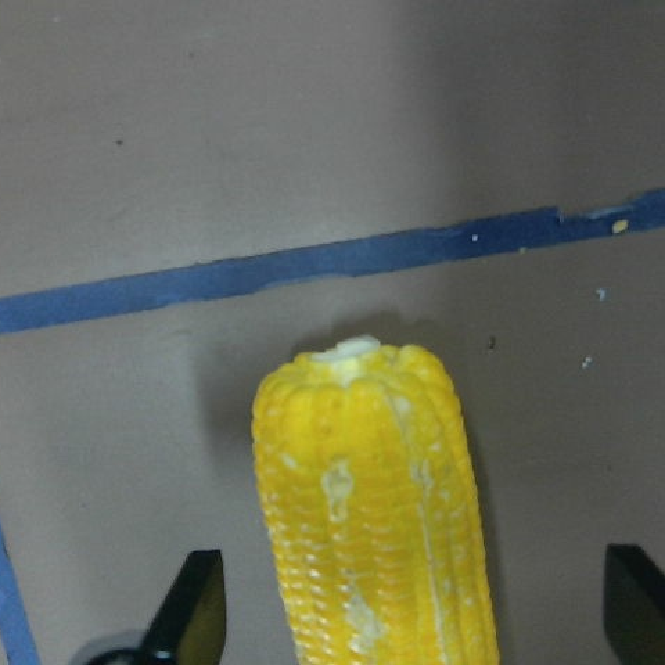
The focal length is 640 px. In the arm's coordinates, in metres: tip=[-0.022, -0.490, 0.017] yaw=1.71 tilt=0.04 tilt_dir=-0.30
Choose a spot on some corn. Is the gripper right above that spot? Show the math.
Corn: pixel (366, 485)
Spot straight below the gripper: (409, 565)
Error right in the picture ~ -0.010 m
Error up in the picture ~ 0.030 m
Picture right, in the arm's axes = (cos(yaw), sin(yaw)) = (cos(1.71), sin(1.71)) = (-0.139, 0.990)
Picture up, in the arm's axes = (-sin(yaw), cos(yaw)) = (-0.990, -0.139)
Move = error right * picture right + error up * picture up = -0.010 * (-0.139, 0.990) + 0.030 * (-0.990, -0.139) = (-0.028, -0.014) m
New position = tip + move = (-0.022, -0.490) + (-0.028, -0.014) = (-0.050, -0.504) m
Distance to move = sqrt((-0.028)**2 + (-0.014)**2) = 0.031 m
Lined up (within 0.02 m)? 0.031 >= 0.02, so no
